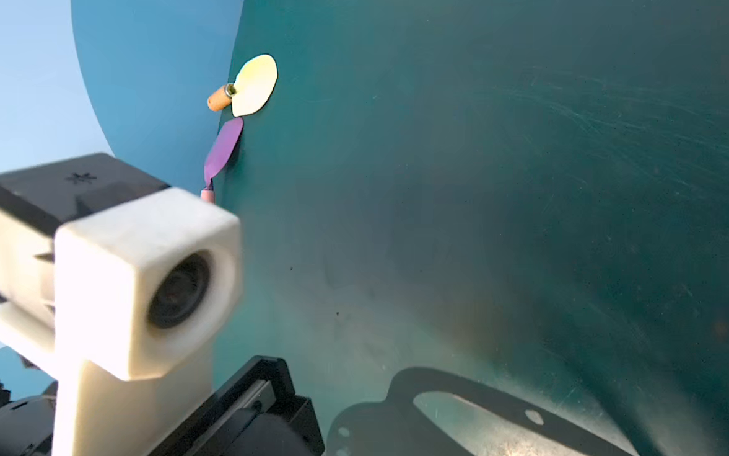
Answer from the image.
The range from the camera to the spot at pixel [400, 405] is 28 cm.
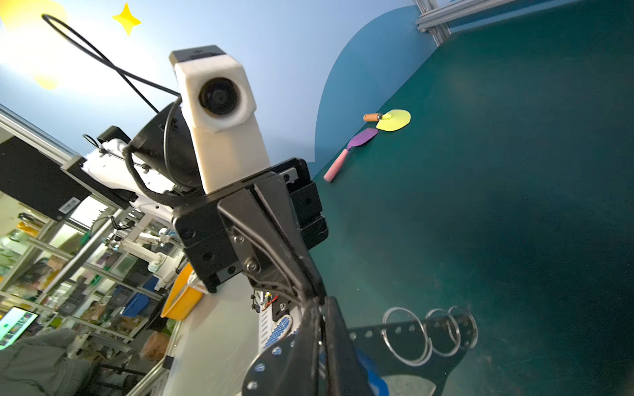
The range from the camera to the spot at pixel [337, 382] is 6 cm.
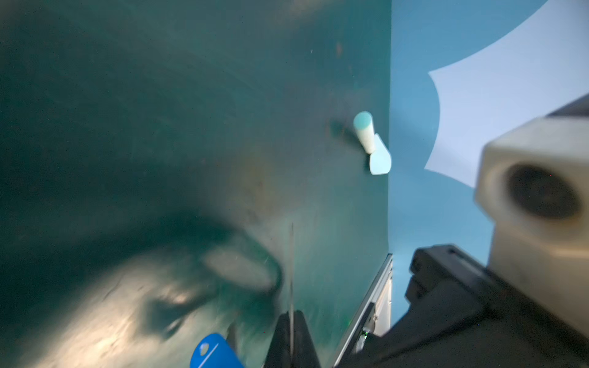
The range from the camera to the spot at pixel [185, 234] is 12 cm.
